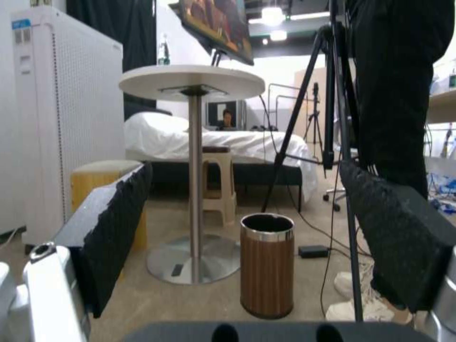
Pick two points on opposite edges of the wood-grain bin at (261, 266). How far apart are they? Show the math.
Actual size ≈ 19.8 cm
Edge pixels: (240, 266), (293, 266)
Apparent size = 293 - 240 = 53 px
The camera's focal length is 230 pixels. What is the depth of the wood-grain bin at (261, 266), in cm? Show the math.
Depth = focal length × actual size / apparent size = 230 × 19.8 / 53 = 85.9 cm
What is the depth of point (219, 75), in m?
0.943
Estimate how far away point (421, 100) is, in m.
0.617
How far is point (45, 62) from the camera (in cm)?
120.1
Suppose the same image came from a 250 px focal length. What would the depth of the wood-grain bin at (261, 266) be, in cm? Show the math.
Depth = focal length × actual size / apparent size = 250 × 19.8 / 53 = 93.4 cm
